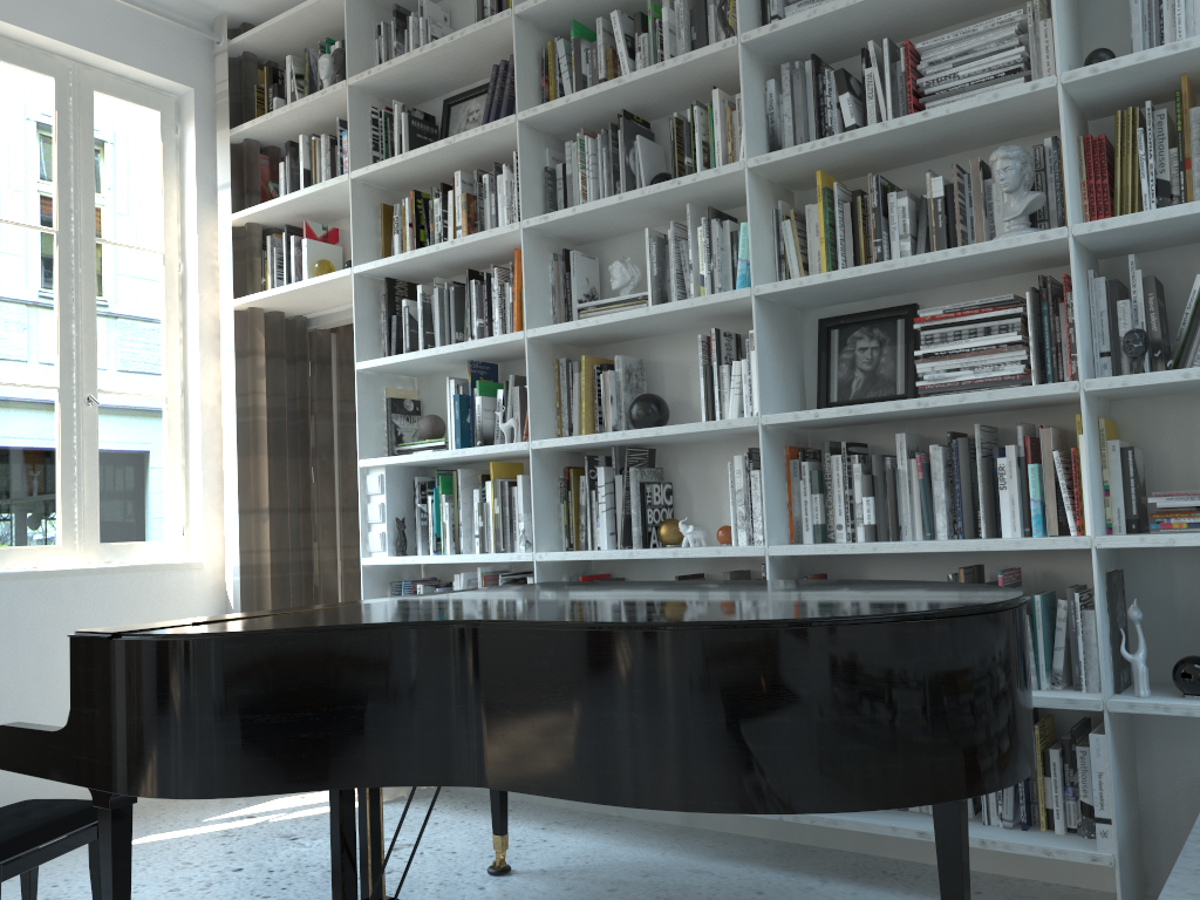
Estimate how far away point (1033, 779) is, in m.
2.65
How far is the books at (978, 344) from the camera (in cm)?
277.6
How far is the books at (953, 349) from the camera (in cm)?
277.5
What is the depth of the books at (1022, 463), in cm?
269.4
